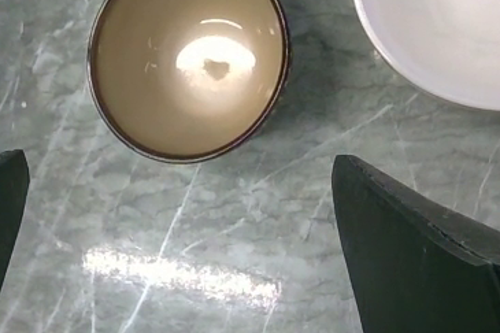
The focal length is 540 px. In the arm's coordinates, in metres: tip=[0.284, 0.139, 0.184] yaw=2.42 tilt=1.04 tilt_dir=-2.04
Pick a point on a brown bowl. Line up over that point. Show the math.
Brown bowl: pixel (189, 37)
Going straight down, the gripper lands at: (307, 165)
Offset right in the picture ≈ -0.071 m
Offset up in the picture ≈ 0.079 m
Picture right, in the arm's axes = (cos(yaw), sin(yaw)) = (cos(2.42), sin(2.42)) = (-0.751, 0.661)
Picture up, in the arm's axes = (-sin(yaw), cos(yaw)) = (-0.661, -0.751)
Move = offset right × picture right + offset up × picture up = -0.071 × (-0.751, 0.661) + 0.079 × (-0.661, -0.751) = (0.001, -0.106) m
New position = tip + move = (0.284, 0.139) + (0.001, -0.106) = (0.285, 0.033) m
Distance to move = √(0.001² + (-0.106)²) = 0.106 m
Lined up to begin with (within 0.02 m)? 0.106 ≥ 0.02, so no
